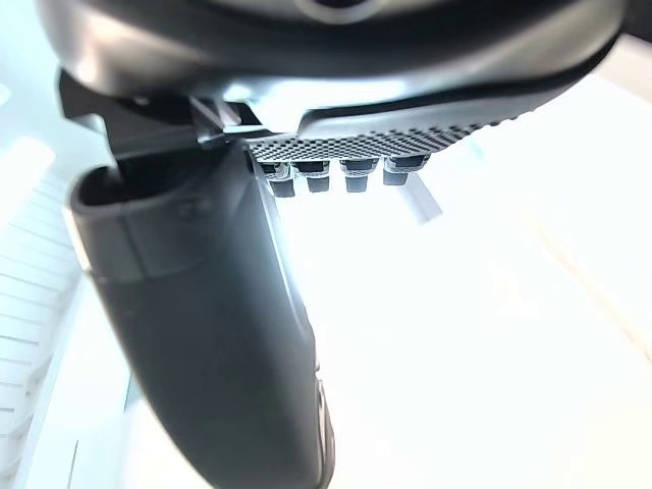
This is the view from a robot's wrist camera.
camera range to the spot at pixel (x=124, y=349) (mm):
54
camera depth of the spot at pixel (x=313, y=146) (mm):
72
the spot at pixel (x=259, y=143) observed depth (mm):
69
